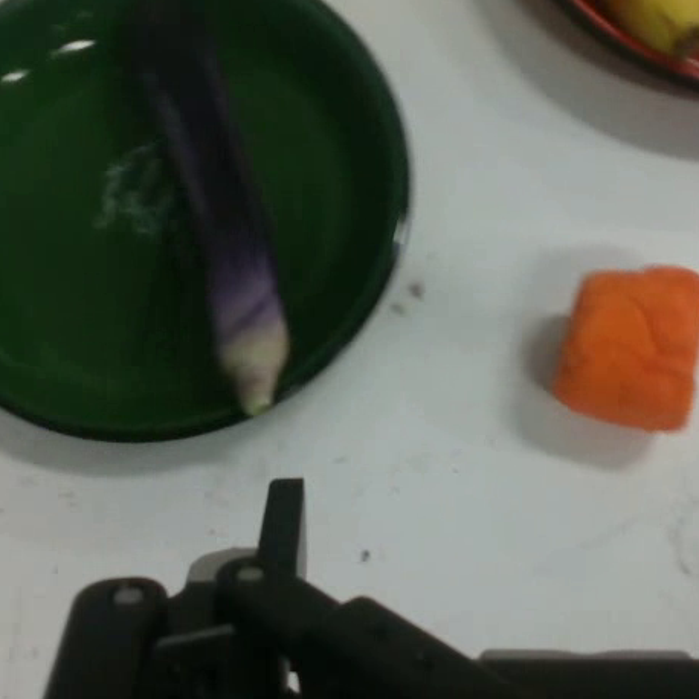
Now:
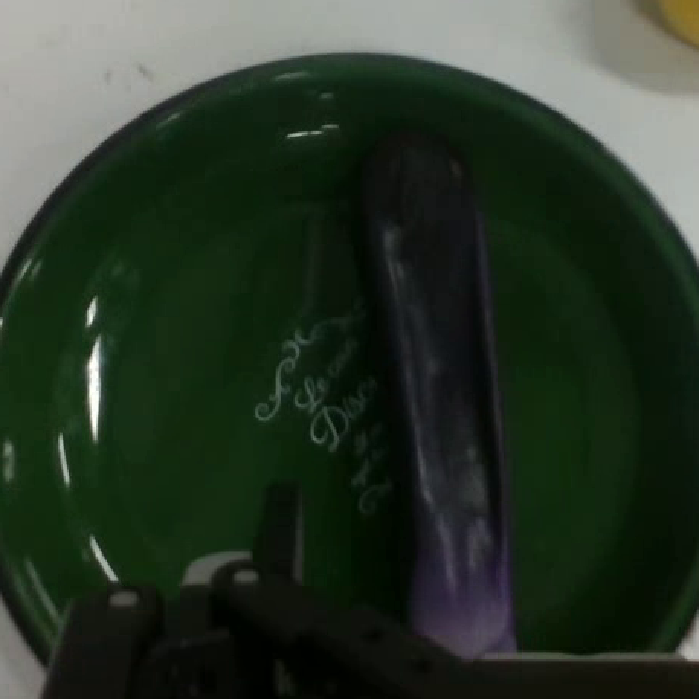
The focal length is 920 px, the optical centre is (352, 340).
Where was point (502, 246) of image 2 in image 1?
[245, 71]
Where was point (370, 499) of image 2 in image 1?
[185, 260]
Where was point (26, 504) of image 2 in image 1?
out of view
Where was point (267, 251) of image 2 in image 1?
[82, 113]
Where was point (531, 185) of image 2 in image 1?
[254, 22]
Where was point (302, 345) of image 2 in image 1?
[121, 171]
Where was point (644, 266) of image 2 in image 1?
[333, 54]
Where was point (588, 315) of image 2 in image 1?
[309, 101]
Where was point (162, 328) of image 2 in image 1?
[17, 181]
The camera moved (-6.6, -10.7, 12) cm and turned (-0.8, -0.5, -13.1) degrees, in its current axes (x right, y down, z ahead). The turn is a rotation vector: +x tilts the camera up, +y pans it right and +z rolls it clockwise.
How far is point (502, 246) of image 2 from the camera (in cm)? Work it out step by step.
In image 1: (245, 71)
Lens distortion: small
Corrected for the turn = (245, 71) rotated by (0.8, 0.5, 13.1) degrees = (318, 41)
Parallax in y = 41 - 246 = -205 px
Pixels from centre = 41 - 340 = -299 px
Depth = (focal length * move down - pixels from centre * move ahead) / parallax = (920 * (-10.7) - (-299) * 12) / (-205) = (-9844 - (-3588)) / (-205) = -6256 / (-205) = 30.5 cm
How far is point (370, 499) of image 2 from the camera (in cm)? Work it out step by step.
In image 1: (185, 260)
Lens distortion: small
Corrected for the turn = (185, 260) rotated by (0.8, 0.5, 13.1) degrees = (217, 212)
Parallax in y = 212 - 499 = -287 px
Pixels from centre = 212 - 340 = -128 px
Depth = (focal length * move down - pixels from centre * move ahead) / parallax = (920 * (-10.7) - (-128) * 12) / (-287) = (-9844 - (-1536)) / (-287) = -8308 / (-287) = 28.9 cm
